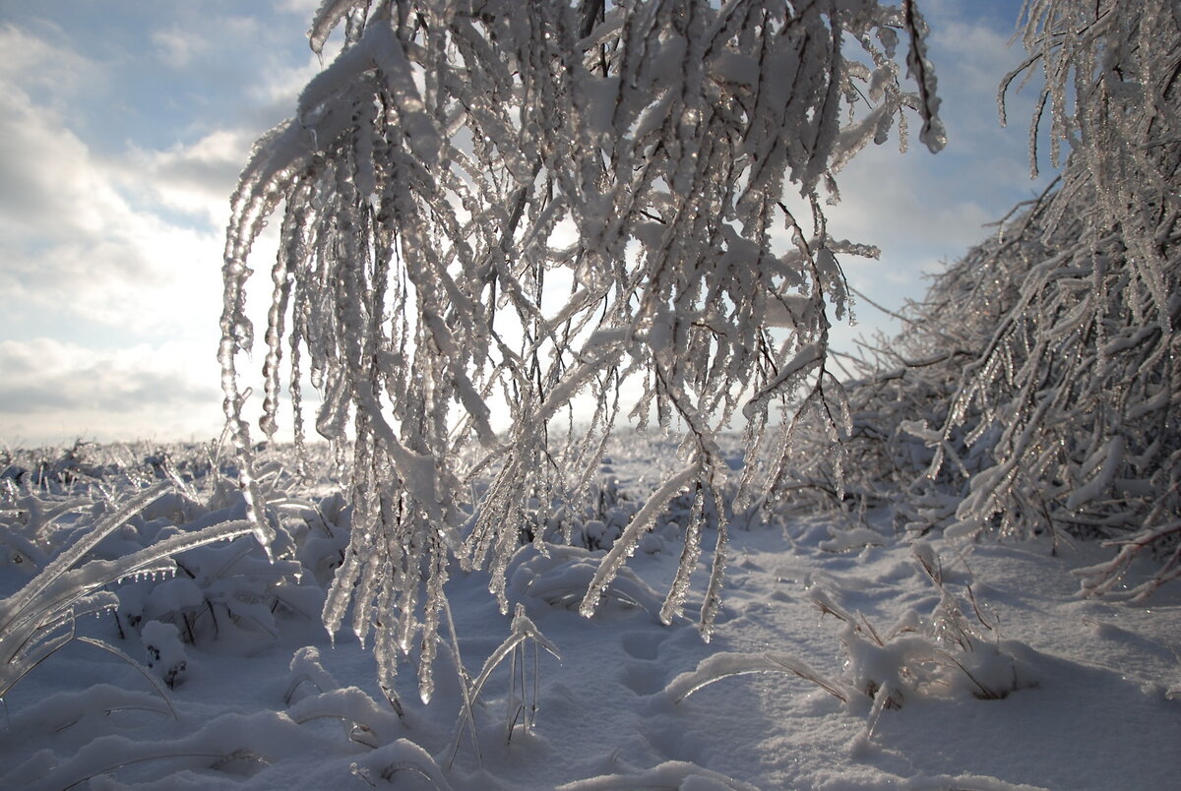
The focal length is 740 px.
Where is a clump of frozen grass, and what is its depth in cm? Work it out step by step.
Pixel: (892, 655)
Edge pixels: (665, 687), (1002, 644)
Size in pixels = √((1002 − 665)² + (687 − 644)²) = 340 px
Actual size ≈ 60.0 cm
Distance = focal length × actual size / size in pixels = 740 × 60.0 / 340 = 130.6 cm
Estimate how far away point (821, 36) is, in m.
0.69
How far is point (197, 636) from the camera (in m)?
1.56
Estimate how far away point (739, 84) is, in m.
0.72
